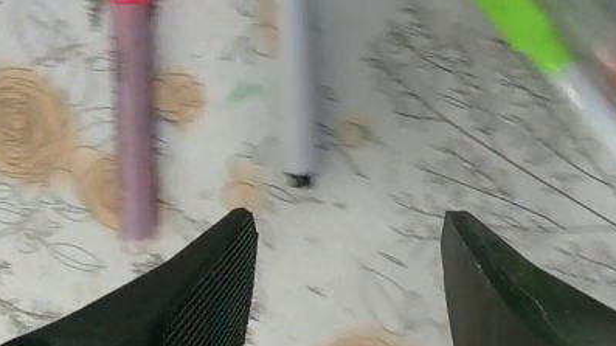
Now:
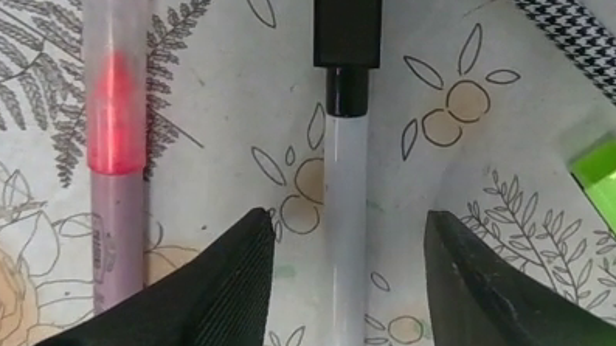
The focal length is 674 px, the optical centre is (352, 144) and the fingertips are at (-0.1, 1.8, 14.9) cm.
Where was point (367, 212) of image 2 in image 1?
[312, 33]
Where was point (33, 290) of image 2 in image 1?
[73, 118]
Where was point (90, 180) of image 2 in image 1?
[113, 23]
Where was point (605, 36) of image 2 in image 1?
out of view
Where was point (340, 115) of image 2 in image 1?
out of view
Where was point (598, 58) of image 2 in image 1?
out of view
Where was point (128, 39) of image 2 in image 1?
out of view
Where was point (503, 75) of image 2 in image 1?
out of view
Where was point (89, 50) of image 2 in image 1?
out of view
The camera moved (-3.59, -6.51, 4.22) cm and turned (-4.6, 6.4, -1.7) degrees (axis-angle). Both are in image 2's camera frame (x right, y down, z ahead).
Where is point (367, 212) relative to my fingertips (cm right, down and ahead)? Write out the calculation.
Match in image 1: (312, 33)
Lens distortion: small
Without the rotation = (312, 33) rotated by (4.6, -6.4, 1.7) degrees = (239, -28)
Parallax in y = -28 − 212 = -240 px
Pixels from centre = -28 − 144 = -172 px
Depth = (focal length × move down − pixels from centre × move ahead) / parallax = (674 × (-6.51) − (-172) × 4.22) / (-240) = (-4387.74 − (-725.84)) / (-240) = -3661.9 / (-240) = 15.3 cm
Right of the camera = (x − centre x) × depth / focal length = (367 − 352) × 15.3 / 674 = 0.3 cm
Down from the camera = (y − centre y) × depth / focal length = (212 − 144) × 15.3 / 674 = 1.5 cm
Offset = (right, down, depth) − fingertips = (0.3, 1.5, 15.3) − (-0.1, 1.8, 14.9) = (0.4, -0.3, 0.4) cm
Would closing now pinch that exact spot? yes
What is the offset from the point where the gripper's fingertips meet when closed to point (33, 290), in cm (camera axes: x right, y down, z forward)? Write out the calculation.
Match in image 1: (73, 118)
Lens distortion: small
Without the rotation = (73, 118) rotated by (4.6, -6.4, 1.7) degrees = (-20, 51)
Parallax in y = 51 − 290 = -239 px
Pixels from centre = 51 − 144 = -93 px
Depth = (focal length × move down − pixels from centre × move ahead) / parallax = (674 × (-6.51) − (-93) × 4.22) / (-239) = (-4387.74 − (-392.46)) / (-239) = -3995.28 / (-239) = 16.7 cm
Right of the camera = (x − centre x) × depth / focal length = (33 − 352) × 16.7 / 674 = -7.9 cm
Down from the camera = (y − centre y) × depth / focal length = (290 − 144) × 16.7 / 674 = 3.6 cm
Offset = (right, down, depth) − fingertips = (-7.9, 3.6, 16.7) − (-0.1, 1.8, 14.9) = (-7.8, 1.8, 1.8) cm
Would closing now pinch that exact spot? no
